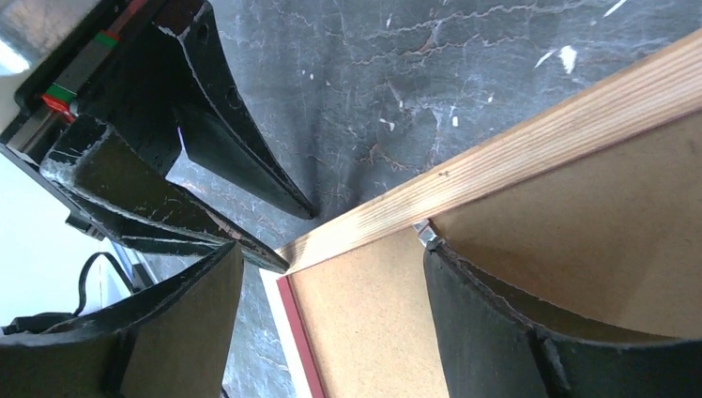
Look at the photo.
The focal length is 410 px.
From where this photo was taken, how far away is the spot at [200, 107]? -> about 16.4 cm
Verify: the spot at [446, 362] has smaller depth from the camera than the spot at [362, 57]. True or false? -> true
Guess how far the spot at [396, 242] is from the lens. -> about 16.9 cm
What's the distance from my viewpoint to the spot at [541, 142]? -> about 11.7 cm
